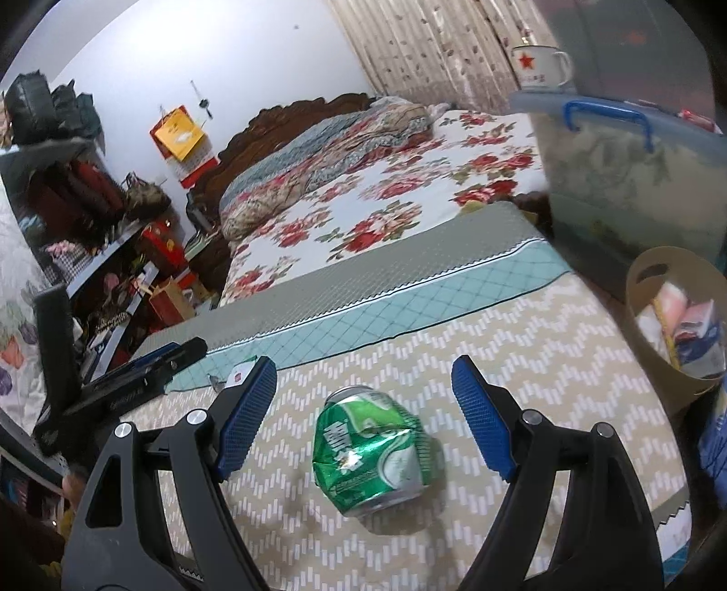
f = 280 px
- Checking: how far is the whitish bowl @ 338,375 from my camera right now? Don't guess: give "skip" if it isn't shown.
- skip
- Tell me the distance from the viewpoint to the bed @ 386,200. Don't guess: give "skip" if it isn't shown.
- 859 millimeters
